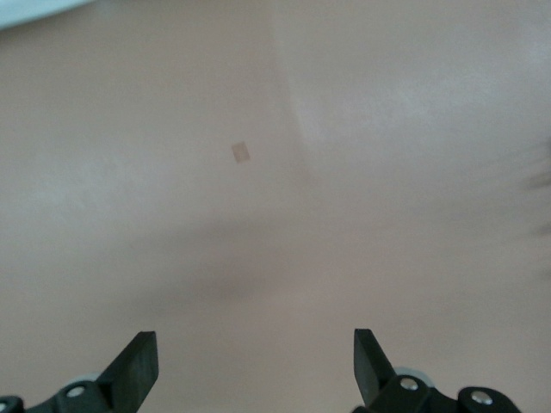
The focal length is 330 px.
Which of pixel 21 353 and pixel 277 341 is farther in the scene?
pixel 21 353

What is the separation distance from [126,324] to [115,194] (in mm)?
238

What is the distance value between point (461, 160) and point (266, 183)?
0.308 m

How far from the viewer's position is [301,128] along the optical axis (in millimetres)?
531

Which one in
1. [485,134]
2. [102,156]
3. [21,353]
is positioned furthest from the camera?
[21,353]

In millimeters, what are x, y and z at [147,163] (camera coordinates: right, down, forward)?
(-219, -79, 558)

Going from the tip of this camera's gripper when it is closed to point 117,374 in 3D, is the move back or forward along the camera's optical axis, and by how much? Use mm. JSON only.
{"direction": "back", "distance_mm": 49}

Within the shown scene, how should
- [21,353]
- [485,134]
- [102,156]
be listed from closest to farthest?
[485,134] → [102,156] → [21,353]

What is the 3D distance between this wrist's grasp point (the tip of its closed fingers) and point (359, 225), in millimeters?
409

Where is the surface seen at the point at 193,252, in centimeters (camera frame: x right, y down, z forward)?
(-14.6, 7.3, 57.4)

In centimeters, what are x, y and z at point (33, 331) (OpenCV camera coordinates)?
(-46.0, 22.8, 62.1)

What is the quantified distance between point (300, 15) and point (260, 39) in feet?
0.229

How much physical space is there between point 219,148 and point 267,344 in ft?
1.145

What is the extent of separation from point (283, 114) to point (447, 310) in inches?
16.59

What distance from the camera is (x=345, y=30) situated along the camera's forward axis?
1.656ft

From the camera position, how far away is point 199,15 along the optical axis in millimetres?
518

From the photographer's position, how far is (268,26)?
1.681 feet

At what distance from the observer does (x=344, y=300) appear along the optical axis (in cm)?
56.5

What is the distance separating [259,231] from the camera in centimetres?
56.0

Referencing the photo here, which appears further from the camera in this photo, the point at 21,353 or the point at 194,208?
the point at 21,353

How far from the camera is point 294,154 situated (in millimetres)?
538

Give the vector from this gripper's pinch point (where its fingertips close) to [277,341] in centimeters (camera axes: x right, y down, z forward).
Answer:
(0.9, 16.8, 42.0)

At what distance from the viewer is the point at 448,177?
524mm

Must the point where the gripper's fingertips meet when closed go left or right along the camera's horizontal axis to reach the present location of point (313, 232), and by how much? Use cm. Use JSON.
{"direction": "right", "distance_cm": 6.9}

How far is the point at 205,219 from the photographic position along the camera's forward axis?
56.4cm

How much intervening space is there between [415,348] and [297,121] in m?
0.430

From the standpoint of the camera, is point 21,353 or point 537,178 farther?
point 21,353
